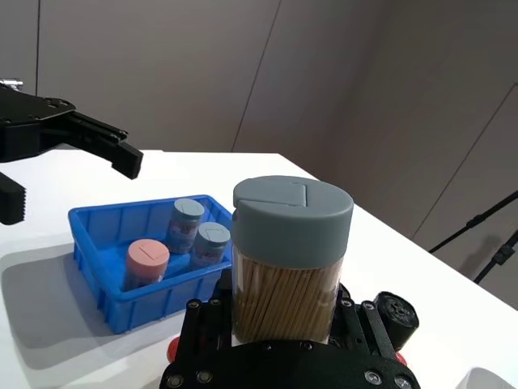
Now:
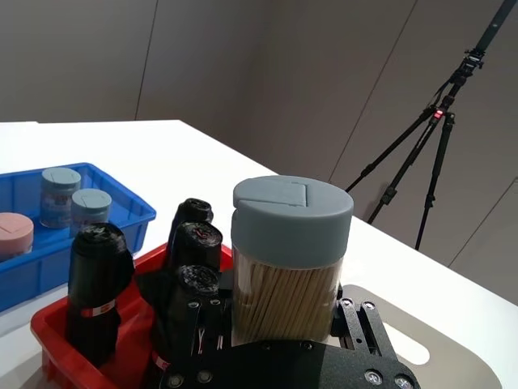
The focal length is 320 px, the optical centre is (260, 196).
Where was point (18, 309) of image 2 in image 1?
[146, 328]
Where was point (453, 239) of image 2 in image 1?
out of view
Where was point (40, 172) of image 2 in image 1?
[172, 202]
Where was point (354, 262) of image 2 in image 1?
[465, 331]
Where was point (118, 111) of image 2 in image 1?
[220, 140]
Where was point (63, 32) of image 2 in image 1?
[186, 72]
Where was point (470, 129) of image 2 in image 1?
out of view
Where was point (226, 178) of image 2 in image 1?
hidden
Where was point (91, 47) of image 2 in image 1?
[207, 84]
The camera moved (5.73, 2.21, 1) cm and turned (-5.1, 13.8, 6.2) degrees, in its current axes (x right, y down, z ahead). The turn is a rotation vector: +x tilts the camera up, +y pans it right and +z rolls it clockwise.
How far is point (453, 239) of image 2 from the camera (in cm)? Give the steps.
In image 1: out of view, so can't triangulate
Depth by eye ≈ 243.9 cm
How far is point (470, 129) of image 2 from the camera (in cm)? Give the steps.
In image 1: out of view, so can't triangulate
Depth by eye ≈ 216.7 cm
